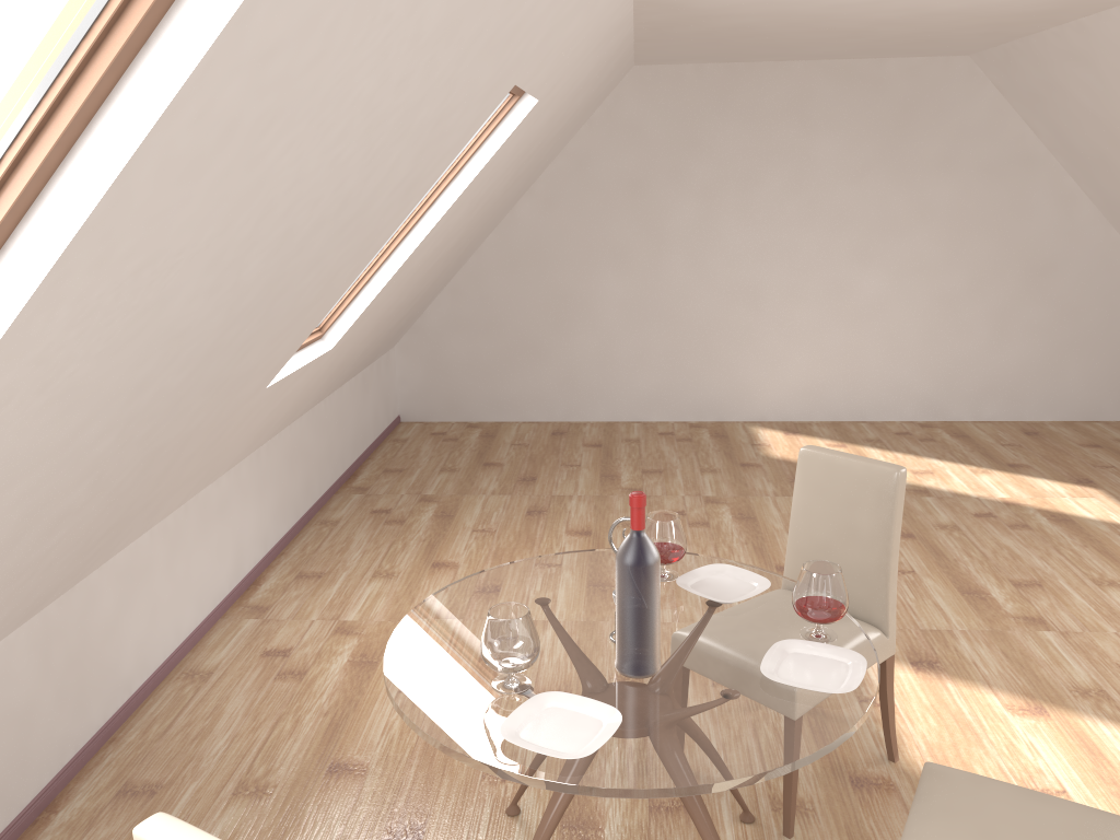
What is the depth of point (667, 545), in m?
2.700
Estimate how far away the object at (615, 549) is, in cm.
237.7
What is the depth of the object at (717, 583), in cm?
269.0
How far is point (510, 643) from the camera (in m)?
2.130
